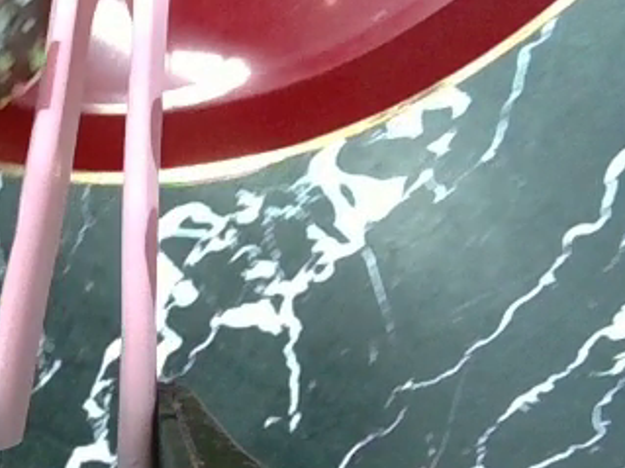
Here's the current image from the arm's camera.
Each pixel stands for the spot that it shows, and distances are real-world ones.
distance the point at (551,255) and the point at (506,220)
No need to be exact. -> 2cm
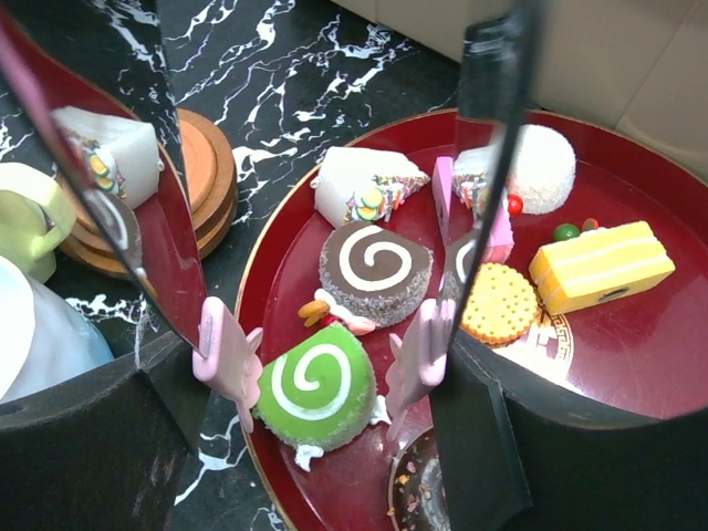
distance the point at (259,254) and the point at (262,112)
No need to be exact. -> 14cm
